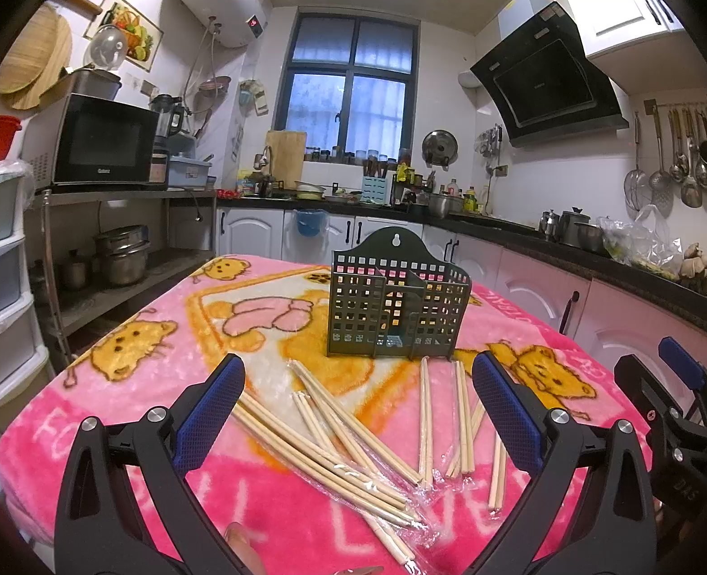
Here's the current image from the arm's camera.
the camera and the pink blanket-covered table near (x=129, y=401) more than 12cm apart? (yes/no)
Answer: yes
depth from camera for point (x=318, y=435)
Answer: 20.7cm
